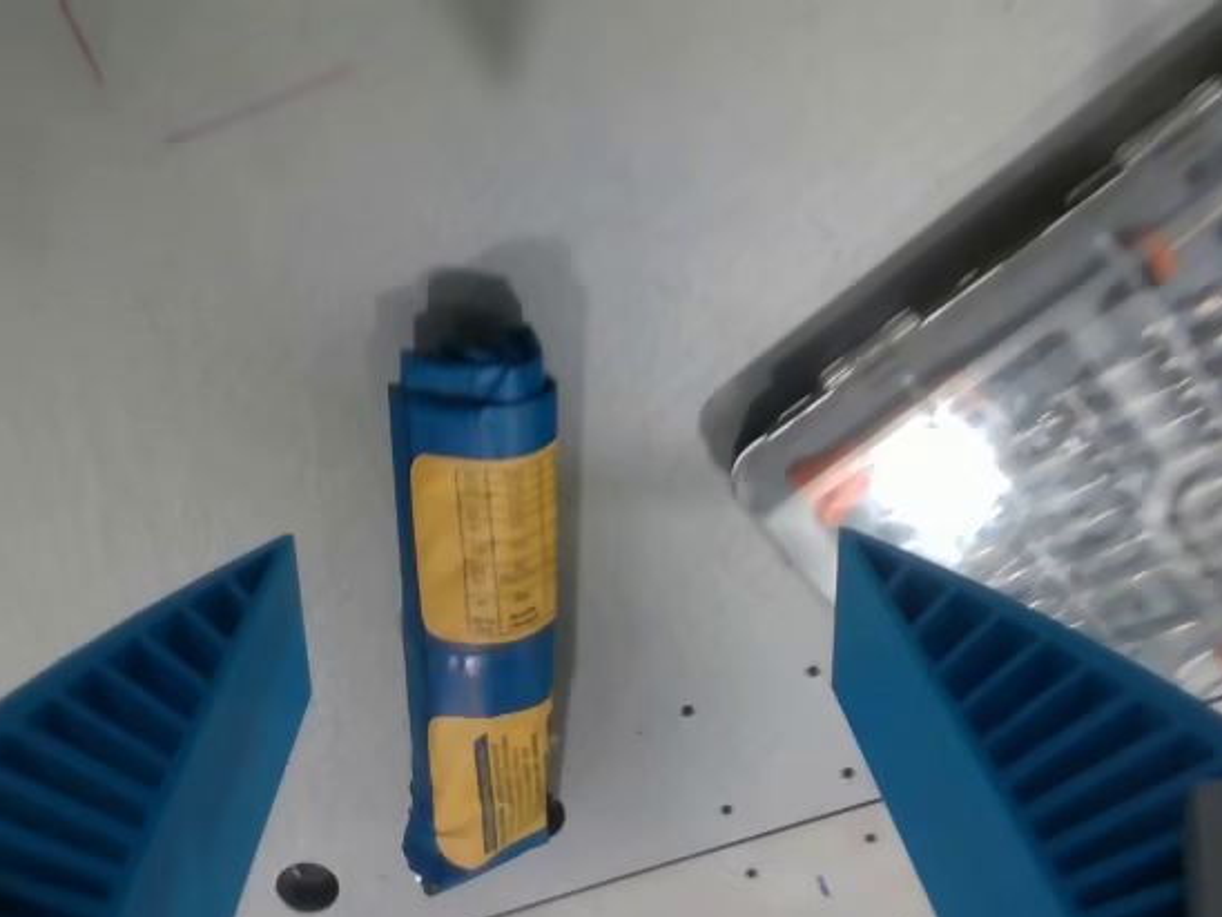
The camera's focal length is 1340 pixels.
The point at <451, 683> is 27mm above the table.
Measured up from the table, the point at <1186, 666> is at 20mm.
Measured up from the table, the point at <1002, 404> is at 20mm.
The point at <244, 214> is 0mm above the table.
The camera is 311mm above the table.
